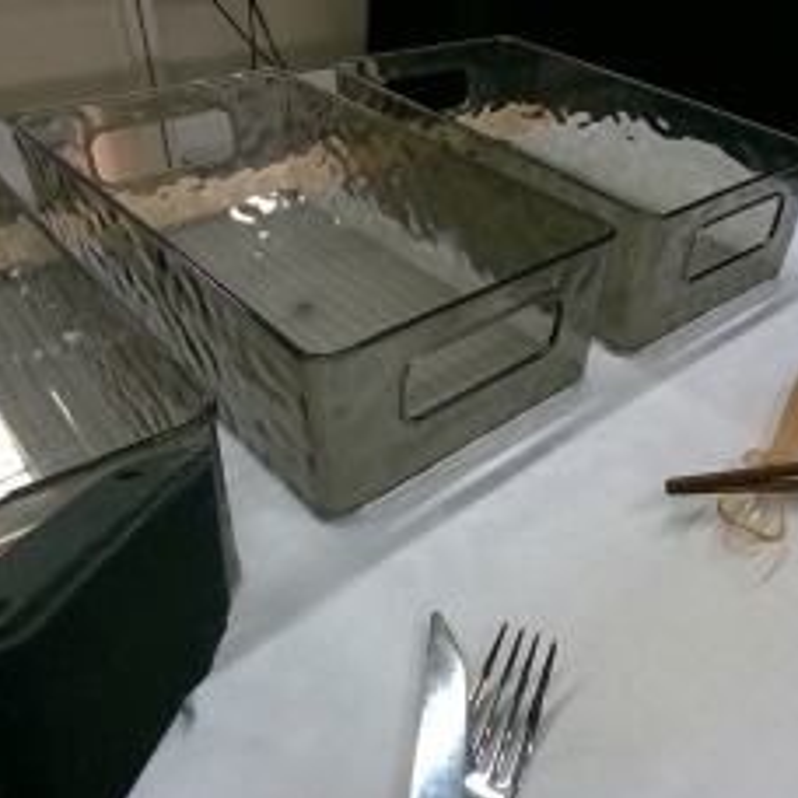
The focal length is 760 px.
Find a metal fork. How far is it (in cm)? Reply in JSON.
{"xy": [505, 726], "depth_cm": 22.7}
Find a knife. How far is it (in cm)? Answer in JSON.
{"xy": [439, 778], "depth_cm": 21.3}
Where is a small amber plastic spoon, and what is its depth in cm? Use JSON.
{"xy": [750, 516], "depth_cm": 30.4}
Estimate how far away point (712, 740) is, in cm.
22.9
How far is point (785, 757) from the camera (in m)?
0.226
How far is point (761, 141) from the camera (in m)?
0.443
